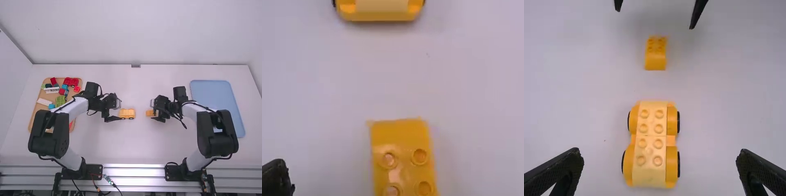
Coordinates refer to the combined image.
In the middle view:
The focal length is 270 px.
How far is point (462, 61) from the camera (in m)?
0.190
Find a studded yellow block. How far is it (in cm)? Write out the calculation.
Position in the image: (405, 179)
Edges: (374, 180), (435, 175)
Span in the image = √((435 − 374)² + (180 − 175)²) = 61 px
True span ≈ 3.0 cm
Distance = focal length × true span ÷ span in the image = 270 × 3.0 ÷ 61 = 13.3 cm
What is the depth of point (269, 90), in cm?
15.8
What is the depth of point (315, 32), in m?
0.176
